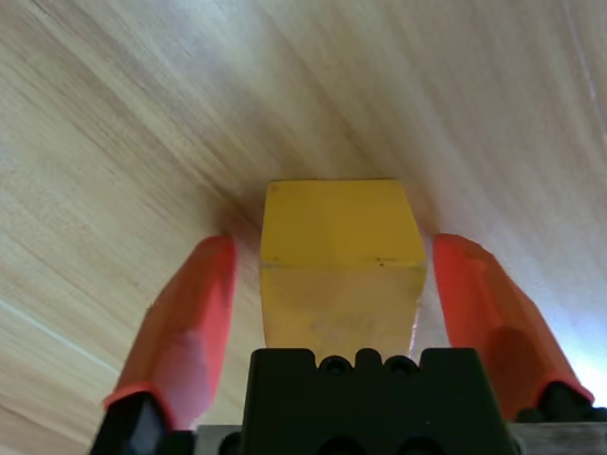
I need to know which of pixel (346, 18) and pixel (5, 369) is farther from the camera.
pixel (5, 369)
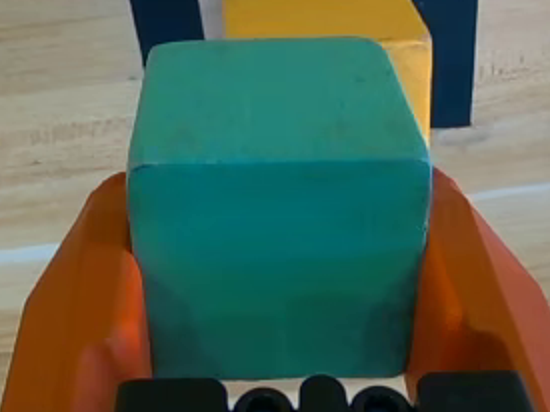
I need to know which of the green cube at pixel (279, 195) and pixel (105, 77) is farther from the camera.
pixel (105, 77)
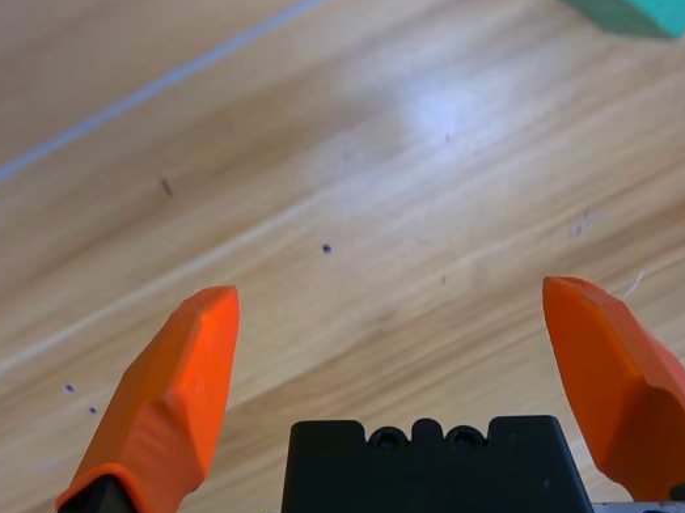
I need to know which of pixel (504, 199) and pixel (591, 393) is farther from the camera.
pixel (504, 199)
